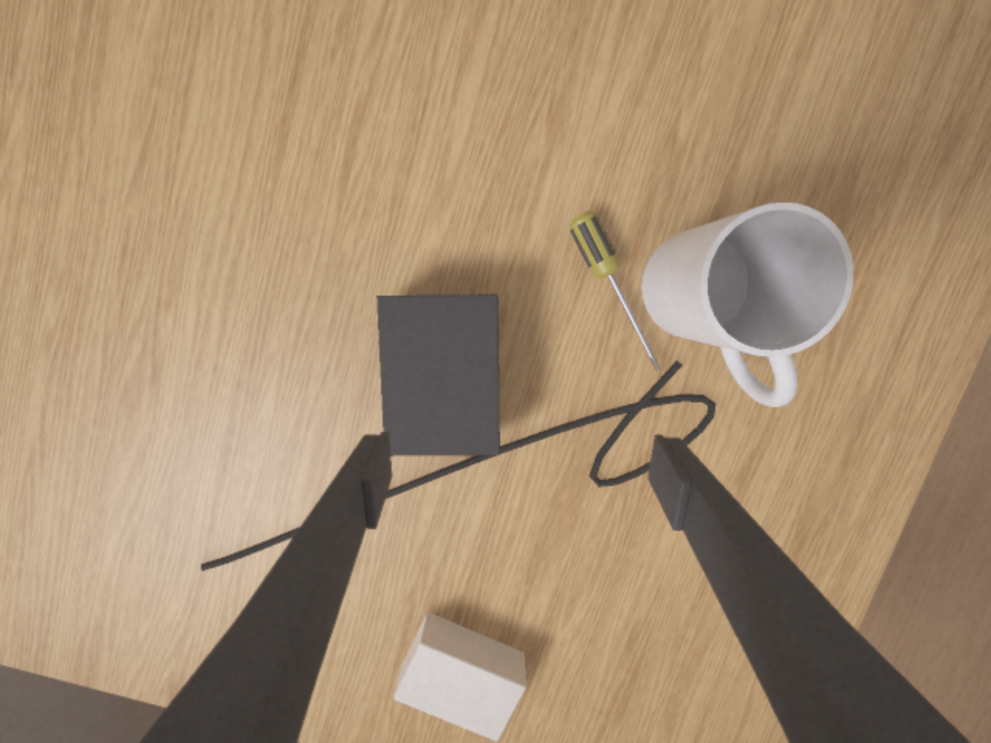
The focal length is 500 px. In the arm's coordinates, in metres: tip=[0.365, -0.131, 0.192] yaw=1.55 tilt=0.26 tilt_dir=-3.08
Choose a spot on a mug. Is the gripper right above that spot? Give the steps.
Mug: pixel (753, 288)
Spot straight below the gripper: (508, 364)
Error right in the picture ≈ 0.149 m
Error up in the picture ≈ 0.051 m
Picture right, in the arm's axes = (cos(yaw), sin(yaw)) = (cos(1.55), sin(1.55)) = (0.021, 1.000)
Picture up, in the arm's axes = (-sin(yaw), cos(yaw)) = (-1.000, 0.021)
Move = error right × picture right + error up × picture up = 0.149 × (0.021, 1.000) + 0.051 × (-1.000, 0.021) = (-0.048, 0.150) m
Goal = tip + move = (0.365, -0.131) + (-0.048, 0.150) = (0.317, 0.019) m
Distance to move = √((-0.048)² + 0.150²) = 0.157 m
Lined up (within 0.02 m)? 0.157 ≥ 0.02, so no
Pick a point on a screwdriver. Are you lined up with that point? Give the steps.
Screwdriver: pixel (603, 262)
Spot straight below the gripper: (508, 364)
Error right in the picture ≈ 0.055 m
Error up in the picture ≈ 0.065 m
Picture right, in the arm's axes = (cos(yaw), sin(yaw)) = (cos(1.55), sin(1.55)) = (0.021, 1.000)
Picture up, in the arm's axes = (-sin(yaw), cos(yaw)) = (-1.000, 0.021)
Move = error right × picture right + error up × picture up = 0.055 × (0.021, 1.000) + 0.065 × (-1.000, 0.021) = (-0.064, 0.056) m
Goal = tip + move = (0.365, -0.131) + (-0.064, 0.056) = (0.301, -0.075) m
Distance to move = √((-0.064)² + 0.056²) = 0.085 m
Lined up (within 0.02 m)? 0.085 ≥ 0.02, so no
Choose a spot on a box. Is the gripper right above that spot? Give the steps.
Box: pixel (440, 373)
Spot straight below the gripper: (508, 364)
Error right in the picture ≈ -0.040 m
Error up in the picture ≈ 0.001 m
Picture right, in the arm's axes = (cos(yaw), sin(yaw)) = (cos(1.55), sin(1.55)) = (0.021, 1.000)
Picture up, in the arm's axes = (-sin(yaw), cos(yaw)) = (-1.000, 0.021)
Move = error right × picture right + error up × picture up = -0.040 × (0.021, 1.000) + 0.001 × (-1.000, 0.021) = (-0.002, -0.040) m
Goal = tip + move = (0.365, -0.131) + (-0.002, -0.040) = (0.363, -0.171) m
Distance to move = √((-0.002)² + (-0.040)²) = 0.040 m
Lined up (within 0.02 m)? 0.040 ≥ 0.02, so no
